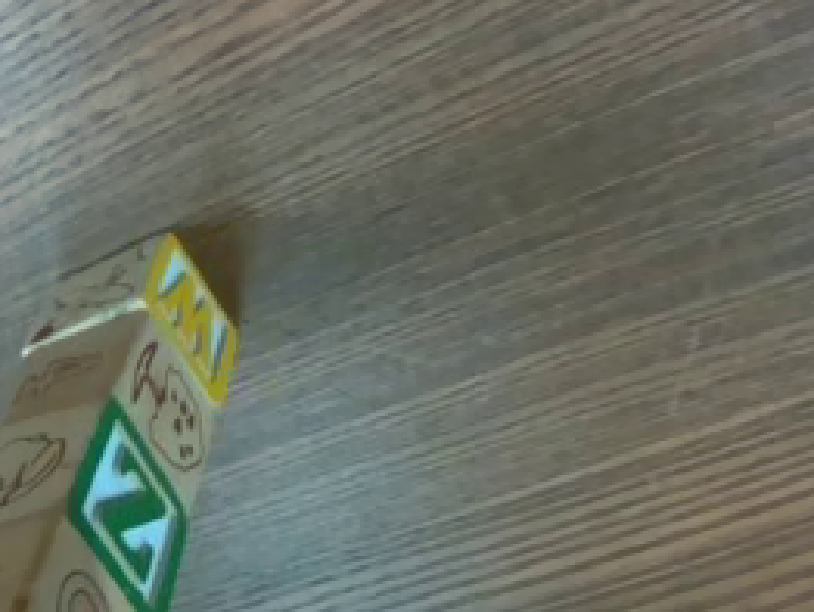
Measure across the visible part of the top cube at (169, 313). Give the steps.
True size ≈ 3.9 cm
Edge pixels: (60, 283), (234, 331)
Size in pixels = √((234 − 60)² + (331 − 283)²) = 180 px
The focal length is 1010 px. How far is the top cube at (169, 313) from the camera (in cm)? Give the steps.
Distance from the camera = focal length × true size ÷ size in pixels = 1010 × 3.9 ÷ 180 = 21.9 cm
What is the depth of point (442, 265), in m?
0.214
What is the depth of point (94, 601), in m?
0.145
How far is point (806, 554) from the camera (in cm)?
24.7
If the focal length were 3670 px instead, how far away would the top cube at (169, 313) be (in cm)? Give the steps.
Distance from the camera = focal length × true size ÷ size in pixels = 3670 × 3.9 ÷ 180 = 79.5 cm
